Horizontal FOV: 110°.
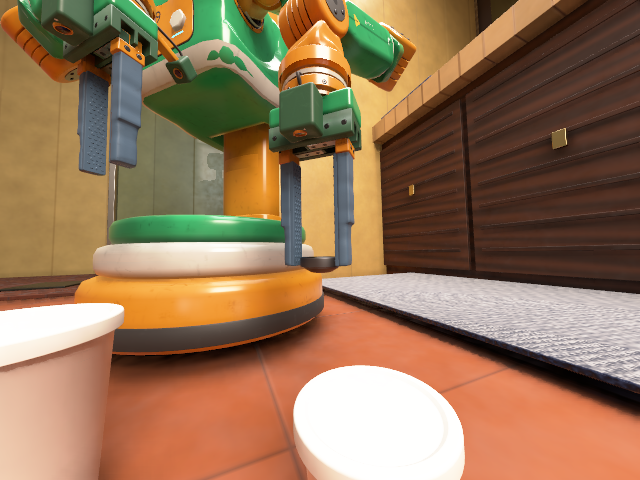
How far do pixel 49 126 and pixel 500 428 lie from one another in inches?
110.39

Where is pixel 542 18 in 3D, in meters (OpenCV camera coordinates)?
(0.657, -0.654, 0.664)

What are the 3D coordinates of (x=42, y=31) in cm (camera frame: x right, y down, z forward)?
(-33.9, -25.5, 27.5)

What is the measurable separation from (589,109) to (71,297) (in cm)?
172.5

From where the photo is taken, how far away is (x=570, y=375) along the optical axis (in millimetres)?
251

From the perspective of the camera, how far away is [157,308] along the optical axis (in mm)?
263

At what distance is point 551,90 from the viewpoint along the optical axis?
2.205ft

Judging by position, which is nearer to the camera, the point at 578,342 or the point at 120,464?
the point at 120,464

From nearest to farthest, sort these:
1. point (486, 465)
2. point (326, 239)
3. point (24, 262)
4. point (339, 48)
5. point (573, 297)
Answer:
point (486, 465)
point (339, 48)
point (573, 297)
point (326, 239)
point (24, 262)

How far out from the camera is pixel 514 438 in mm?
169

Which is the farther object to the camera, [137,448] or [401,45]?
[401,45]

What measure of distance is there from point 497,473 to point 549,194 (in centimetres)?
82.9

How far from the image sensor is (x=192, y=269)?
288 mm

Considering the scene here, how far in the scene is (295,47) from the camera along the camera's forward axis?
7.89 inches

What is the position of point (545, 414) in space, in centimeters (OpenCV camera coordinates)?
(19.3, 15.0, 19.3)

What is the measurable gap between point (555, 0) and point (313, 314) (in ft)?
3.493

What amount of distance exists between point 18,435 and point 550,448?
30.4cm

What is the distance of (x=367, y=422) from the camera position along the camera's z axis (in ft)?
0.321

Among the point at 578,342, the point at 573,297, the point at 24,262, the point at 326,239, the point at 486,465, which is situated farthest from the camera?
the point at 24,262

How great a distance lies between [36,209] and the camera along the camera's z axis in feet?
5.309

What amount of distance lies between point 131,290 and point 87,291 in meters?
0.076

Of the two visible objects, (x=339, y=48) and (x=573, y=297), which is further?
(x=573, y=297)

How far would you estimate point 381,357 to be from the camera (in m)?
0.303
